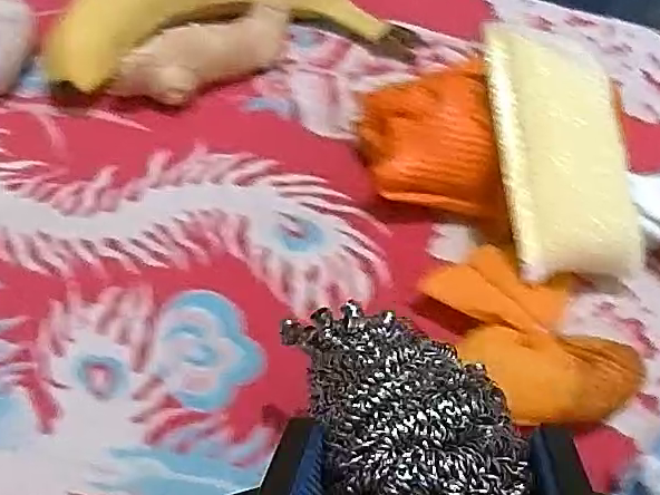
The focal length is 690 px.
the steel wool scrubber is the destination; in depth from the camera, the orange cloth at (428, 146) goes closer
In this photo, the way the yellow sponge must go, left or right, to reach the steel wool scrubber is left.
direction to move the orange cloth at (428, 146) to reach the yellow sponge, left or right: right
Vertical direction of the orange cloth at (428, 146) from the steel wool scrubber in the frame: up
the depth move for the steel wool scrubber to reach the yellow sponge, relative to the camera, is farther
